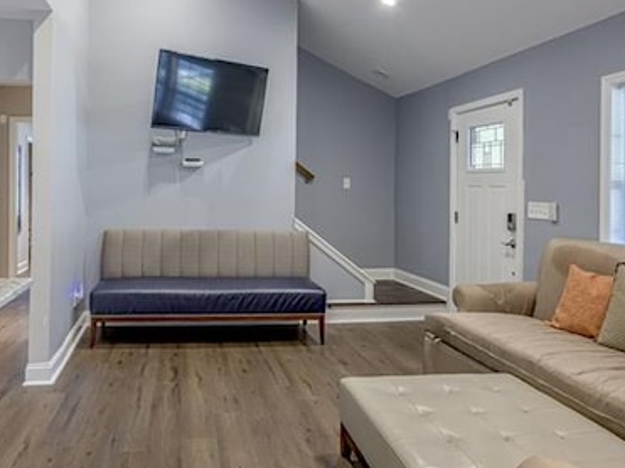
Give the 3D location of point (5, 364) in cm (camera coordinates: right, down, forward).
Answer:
(-219, 94, 337)

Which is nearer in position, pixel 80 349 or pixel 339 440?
pixel 339 440

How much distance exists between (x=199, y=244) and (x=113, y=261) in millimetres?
782

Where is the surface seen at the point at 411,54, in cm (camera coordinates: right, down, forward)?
(100, -187, 519)

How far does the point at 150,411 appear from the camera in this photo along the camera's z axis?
282cm

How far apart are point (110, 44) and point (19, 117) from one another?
2404 mm

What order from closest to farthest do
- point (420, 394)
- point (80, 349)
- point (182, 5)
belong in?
point (420, 394) → point (80, 349) → point (182, 5)

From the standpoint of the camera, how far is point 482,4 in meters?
3.94

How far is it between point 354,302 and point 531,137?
84.9 inches

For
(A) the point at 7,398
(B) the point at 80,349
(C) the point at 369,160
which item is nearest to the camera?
(A) the point at 7,398

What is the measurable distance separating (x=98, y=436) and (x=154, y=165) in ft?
8.51

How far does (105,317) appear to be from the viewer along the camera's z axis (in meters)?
3.78

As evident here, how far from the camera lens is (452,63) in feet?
16.5

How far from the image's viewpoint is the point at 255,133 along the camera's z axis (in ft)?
15.0

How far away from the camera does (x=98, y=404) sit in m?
2.86

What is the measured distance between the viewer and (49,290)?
3084mm

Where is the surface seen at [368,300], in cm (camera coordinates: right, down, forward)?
(52, 64, 510)

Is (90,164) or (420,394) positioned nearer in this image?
(420,394)

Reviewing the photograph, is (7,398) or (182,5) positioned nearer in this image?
(7,398)

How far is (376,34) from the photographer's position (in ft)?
16.5

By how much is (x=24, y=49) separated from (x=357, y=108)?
412 centimetres

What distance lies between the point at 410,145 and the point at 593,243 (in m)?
3.13

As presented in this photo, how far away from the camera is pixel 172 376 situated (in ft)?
11.0
